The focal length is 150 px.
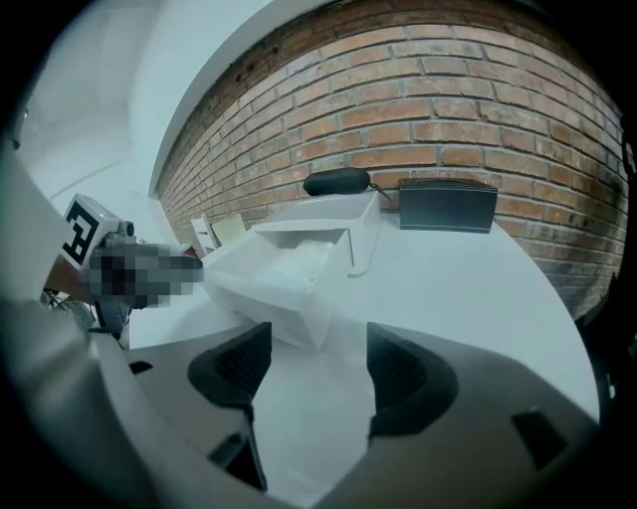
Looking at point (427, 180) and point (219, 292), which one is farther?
point (427, 180)

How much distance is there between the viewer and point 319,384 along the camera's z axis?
0.338 ft

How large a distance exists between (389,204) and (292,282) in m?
0.36

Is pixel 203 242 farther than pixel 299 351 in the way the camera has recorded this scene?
Yes

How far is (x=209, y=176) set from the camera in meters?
0.69

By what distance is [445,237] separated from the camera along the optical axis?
0.24 meters

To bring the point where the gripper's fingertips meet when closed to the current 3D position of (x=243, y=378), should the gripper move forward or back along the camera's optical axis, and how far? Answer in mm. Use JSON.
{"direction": "back", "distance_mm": 51}

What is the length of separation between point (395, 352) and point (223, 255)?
0.23 m

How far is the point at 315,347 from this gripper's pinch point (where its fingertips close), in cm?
3.9

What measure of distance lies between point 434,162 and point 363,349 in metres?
0.43

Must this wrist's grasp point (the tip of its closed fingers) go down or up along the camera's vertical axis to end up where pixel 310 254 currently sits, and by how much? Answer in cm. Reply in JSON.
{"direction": "up", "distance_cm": 4.9}

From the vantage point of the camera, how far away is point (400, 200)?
27.2 centimetres

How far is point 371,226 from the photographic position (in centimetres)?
22.8

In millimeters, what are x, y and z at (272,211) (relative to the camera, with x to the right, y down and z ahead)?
(-193, -173, 610)

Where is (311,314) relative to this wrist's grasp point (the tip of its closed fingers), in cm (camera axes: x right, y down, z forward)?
(0.2, -1.0, -0.7)

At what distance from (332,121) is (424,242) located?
38.8cm

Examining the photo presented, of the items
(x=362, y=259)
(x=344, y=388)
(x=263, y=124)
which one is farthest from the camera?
(x=263, y=124)

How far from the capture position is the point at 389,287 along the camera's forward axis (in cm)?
17.5

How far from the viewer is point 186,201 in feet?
3.27

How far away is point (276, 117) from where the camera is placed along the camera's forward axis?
15.35 inches

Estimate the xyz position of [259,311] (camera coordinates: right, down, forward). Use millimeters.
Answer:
(-46, 47, 109)

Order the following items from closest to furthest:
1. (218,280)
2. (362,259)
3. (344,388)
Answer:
(344,388) → (218,280) → (362,259)

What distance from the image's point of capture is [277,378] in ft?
0.37

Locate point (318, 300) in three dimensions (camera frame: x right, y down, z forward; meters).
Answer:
(0.000, 0.036, 0.107)

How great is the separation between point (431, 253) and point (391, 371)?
220 mm

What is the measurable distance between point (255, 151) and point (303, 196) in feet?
0.88

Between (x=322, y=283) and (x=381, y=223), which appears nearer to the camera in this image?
(x=322, y=283)
